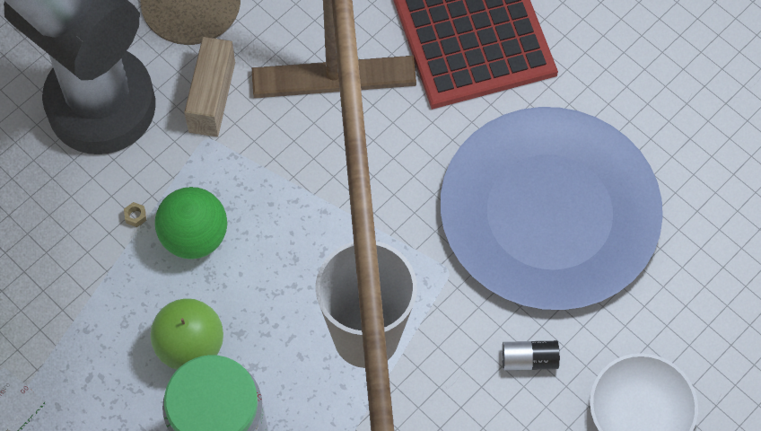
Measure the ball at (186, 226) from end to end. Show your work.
Physical span: about 6.5 cm
Edges: (165, 248), (216, 197)
Span in pixels = sqrt((216 - 165)^2 + (248 - 197)^2) = 72 px
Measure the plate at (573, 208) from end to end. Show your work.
Physical span: about 20.8 cm
Edges: (441, 208), (661, 208)
Span in pixels = 661 - 441 = 220 px
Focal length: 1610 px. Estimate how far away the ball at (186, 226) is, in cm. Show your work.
Distance from the camera = focal length * physical span / span in pixels = 1610 * 6.5 / 72 = 145.3 cm
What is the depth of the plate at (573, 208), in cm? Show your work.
Distance from the camera = focal length * physical span / span in pixels = 1610 * 20.8 / 220 = 152.2 cm
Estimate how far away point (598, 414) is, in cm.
143.8
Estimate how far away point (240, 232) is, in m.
1.524
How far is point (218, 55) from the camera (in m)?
1.550
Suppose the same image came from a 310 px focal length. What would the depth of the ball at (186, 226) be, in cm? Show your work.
Distance from the camera = focal length * physical span / span in pixels = 310 * 6.5 / 72 = 28.0 cm
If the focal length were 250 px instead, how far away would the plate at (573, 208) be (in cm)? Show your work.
Distance from the camera = focal length * physical span / span in pixels = 250 * 20.8 / 220 = 23.6 cm
